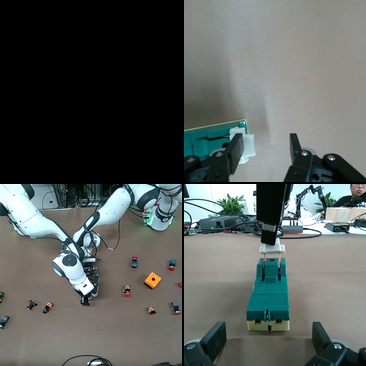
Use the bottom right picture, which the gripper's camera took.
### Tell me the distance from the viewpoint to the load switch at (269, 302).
Roughly 15.4 centimeters

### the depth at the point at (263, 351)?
Roughly 13.4 centimeters

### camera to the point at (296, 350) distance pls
Roughly 13.3 centimeters

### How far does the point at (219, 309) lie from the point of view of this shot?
Roughly 18.9 centimeters

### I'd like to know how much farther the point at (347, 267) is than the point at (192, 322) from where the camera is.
Roughly 12.5 centimeters

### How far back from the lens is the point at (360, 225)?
Roughly 80.1 centimeters

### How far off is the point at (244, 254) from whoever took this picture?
Roughly 39.1 centimeters

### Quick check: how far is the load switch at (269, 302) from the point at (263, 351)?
Roughly 4.6 centimeters

